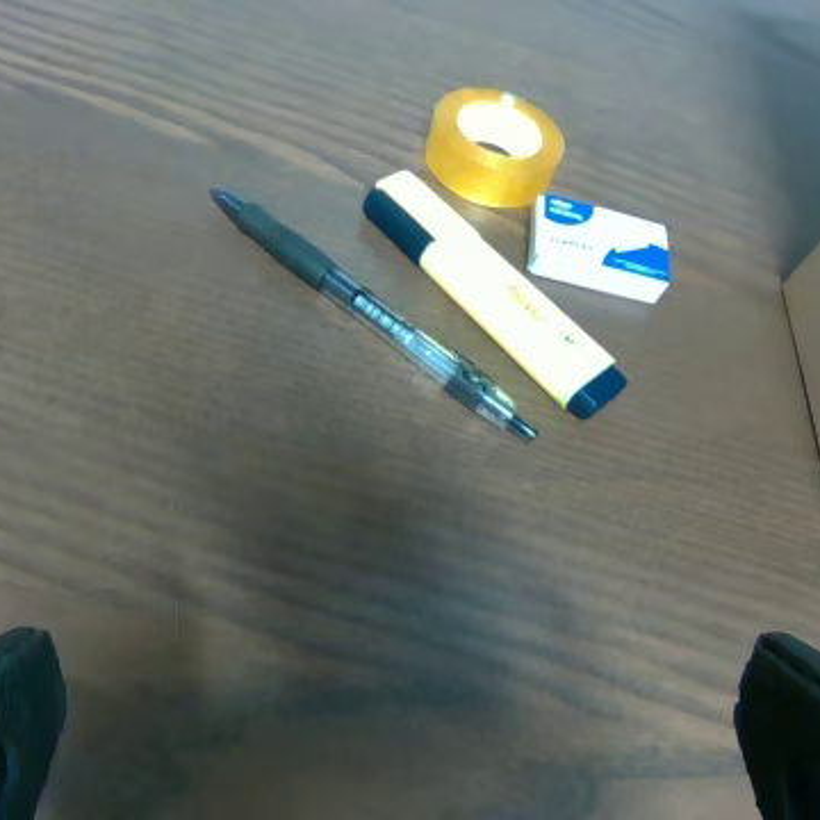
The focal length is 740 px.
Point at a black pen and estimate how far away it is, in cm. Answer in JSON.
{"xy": [301, 258], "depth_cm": 25.5}
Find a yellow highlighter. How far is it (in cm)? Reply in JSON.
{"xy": [529, 326], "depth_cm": 25.3}
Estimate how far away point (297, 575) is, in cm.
20.3
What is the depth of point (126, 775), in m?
0.169
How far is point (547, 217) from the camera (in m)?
0.282
